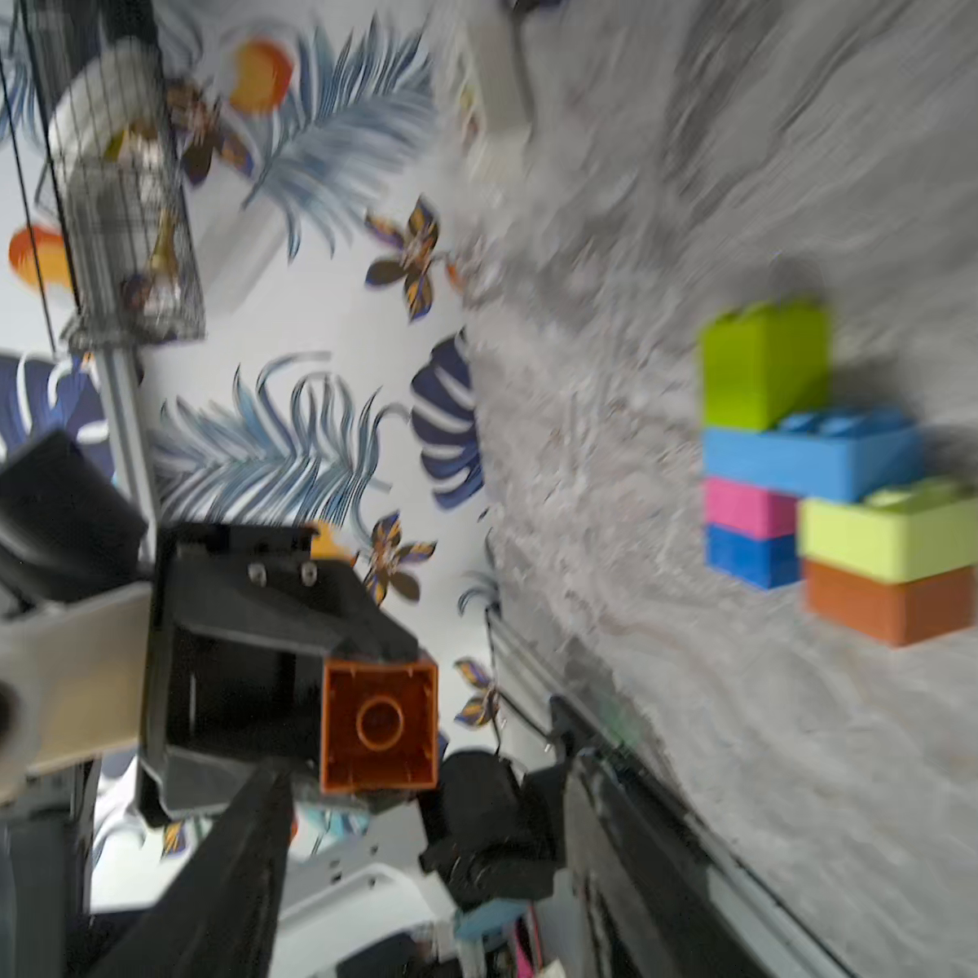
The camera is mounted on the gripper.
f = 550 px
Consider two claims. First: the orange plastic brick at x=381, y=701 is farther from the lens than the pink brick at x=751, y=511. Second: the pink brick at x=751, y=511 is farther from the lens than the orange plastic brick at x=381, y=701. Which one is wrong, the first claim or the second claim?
the first claim
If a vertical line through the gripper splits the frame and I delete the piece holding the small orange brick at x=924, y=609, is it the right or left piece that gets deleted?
right
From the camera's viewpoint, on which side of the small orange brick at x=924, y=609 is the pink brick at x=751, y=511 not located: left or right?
right
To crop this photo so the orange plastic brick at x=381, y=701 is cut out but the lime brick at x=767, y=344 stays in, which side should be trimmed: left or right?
left
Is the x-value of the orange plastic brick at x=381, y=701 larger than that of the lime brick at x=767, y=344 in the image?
no
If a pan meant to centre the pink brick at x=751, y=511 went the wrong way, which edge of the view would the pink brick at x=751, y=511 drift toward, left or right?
right
